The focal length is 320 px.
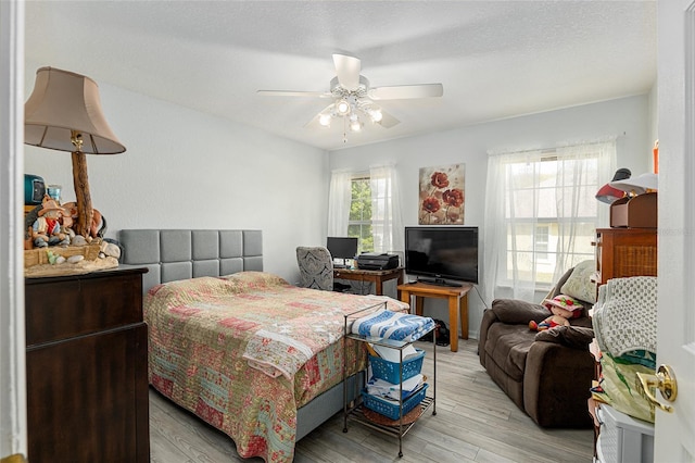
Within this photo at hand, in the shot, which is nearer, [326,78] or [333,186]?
[326,78]

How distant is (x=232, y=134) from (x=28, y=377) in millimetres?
3250

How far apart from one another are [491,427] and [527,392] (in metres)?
0.35

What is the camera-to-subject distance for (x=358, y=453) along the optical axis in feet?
6.25

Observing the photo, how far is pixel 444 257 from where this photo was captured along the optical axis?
3904mm

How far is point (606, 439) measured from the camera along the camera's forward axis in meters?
1.17

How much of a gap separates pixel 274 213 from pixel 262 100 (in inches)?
62.5

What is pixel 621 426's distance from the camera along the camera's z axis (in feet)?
3.28

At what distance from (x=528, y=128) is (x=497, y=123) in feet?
1.09

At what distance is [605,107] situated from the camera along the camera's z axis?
125 inches

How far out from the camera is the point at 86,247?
119cm

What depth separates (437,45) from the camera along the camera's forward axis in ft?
7.25

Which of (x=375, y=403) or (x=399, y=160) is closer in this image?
(x=375, y=403)

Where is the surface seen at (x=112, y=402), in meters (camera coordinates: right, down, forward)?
(-0.91, 0.66, 1.25)

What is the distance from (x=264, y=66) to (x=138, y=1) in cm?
87

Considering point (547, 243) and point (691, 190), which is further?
point (547, 243)

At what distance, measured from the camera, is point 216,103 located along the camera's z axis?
3.28m

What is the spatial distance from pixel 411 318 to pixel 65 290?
175cm

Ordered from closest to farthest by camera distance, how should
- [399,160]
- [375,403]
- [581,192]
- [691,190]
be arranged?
[691,190]
[375,403]
[581,192]
[399,160]

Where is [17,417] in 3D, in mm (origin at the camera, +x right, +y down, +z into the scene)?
(-418, 236, 410)

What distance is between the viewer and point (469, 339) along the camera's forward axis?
389cm

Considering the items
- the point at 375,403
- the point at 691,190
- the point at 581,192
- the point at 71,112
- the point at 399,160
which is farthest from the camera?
the point at 399,160

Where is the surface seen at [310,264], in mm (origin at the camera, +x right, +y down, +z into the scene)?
(-462, 408, 3988)
